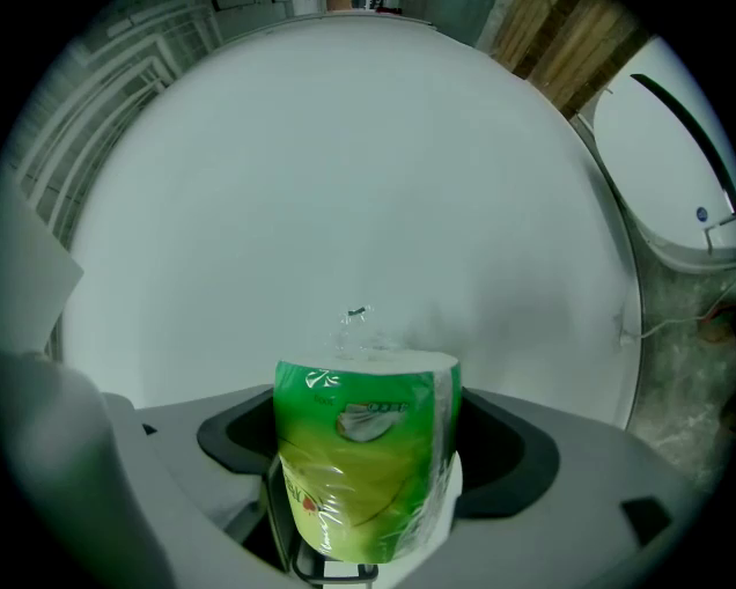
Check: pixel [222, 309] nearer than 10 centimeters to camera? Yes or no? no
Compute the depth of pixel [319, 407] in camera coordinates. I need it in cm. Looks like 6.1 centimeters.
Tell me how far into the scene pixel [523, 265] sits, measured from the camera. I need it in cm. 16.7 centimeters from the camera.
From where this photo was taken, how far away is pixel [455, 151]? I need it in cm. I'd say 17.7 centimeters.
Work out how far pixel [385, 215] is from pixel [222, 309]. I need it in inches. About 7.1 inches.
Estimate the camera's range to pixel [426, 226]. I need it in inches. The depth is 6.4 inches.
